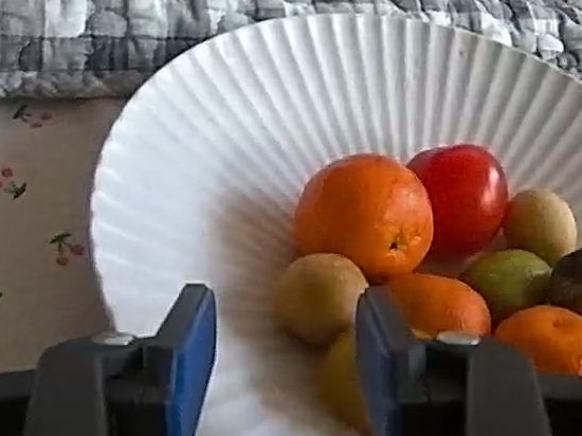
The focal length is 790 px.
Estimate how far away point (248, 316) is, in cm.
21.3
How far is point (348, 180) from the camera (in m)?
0.230
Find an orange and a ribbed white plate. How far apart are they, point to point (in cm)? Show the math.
Orange: at (364, 207), depth: about 22.5 cm
Ribbed white plate: at (205, 164), depth: about 24.5 cm
Gap across the image: about 4.9 cm
Depth gap = 24.5 - 22.5 = 2.0 cm
Total distance = sqrt(gap across the image^2 + depth gap^2) = sqrt(4.9^2 + 2.0^2) = 5.3 cm
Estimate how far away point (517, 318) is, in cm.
21.2
